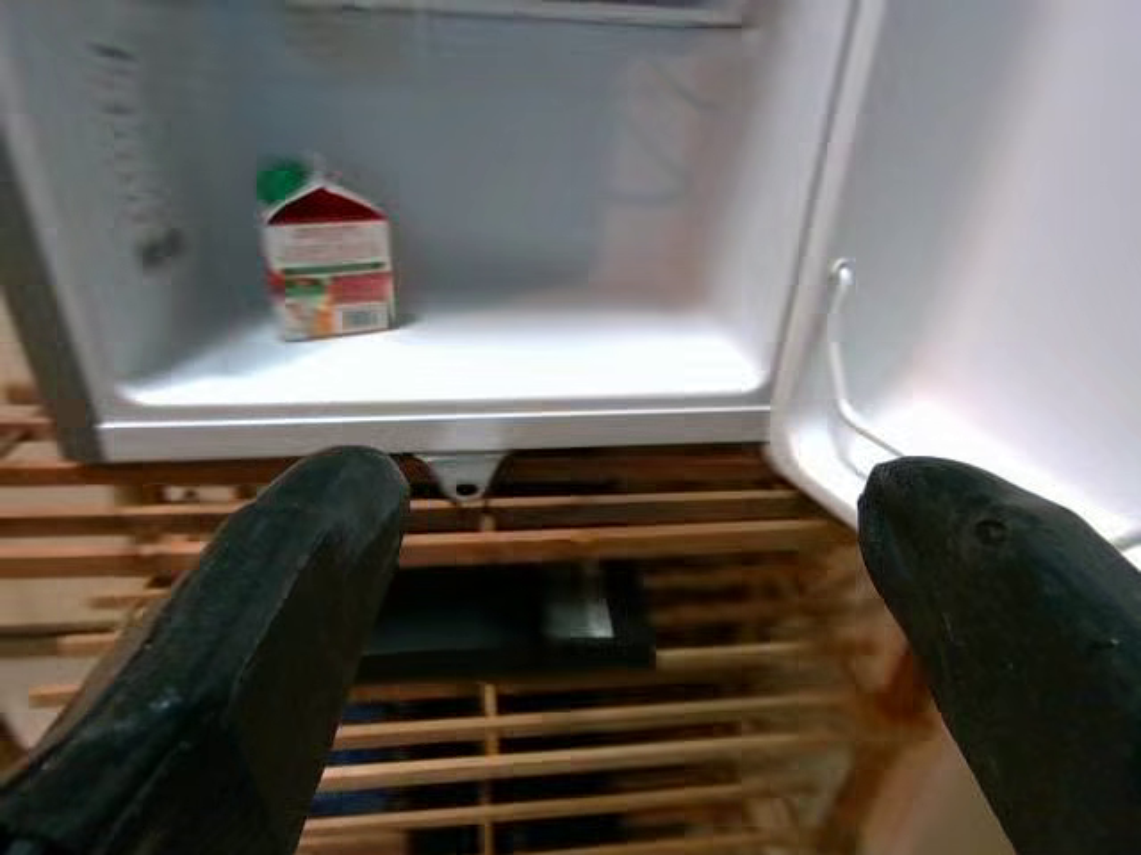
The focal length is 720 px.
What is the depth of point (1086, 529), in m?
0.07
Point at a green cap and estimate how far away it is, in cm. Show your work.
Position in the image: (282, 177)
Endpoints: (258, 192), (307, 167)
Apparent size = sqrt((307 - 258)^2 + (192 - 167)^2) = 55 px
Actual size ≈ 3.1 cm
Distance from the camera = focal length * actual size / apparent size = 720 * 3.1 / 55 = 40.6 cm
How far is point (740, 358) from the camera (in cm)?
43.1
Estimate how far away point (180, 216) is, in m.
0.42
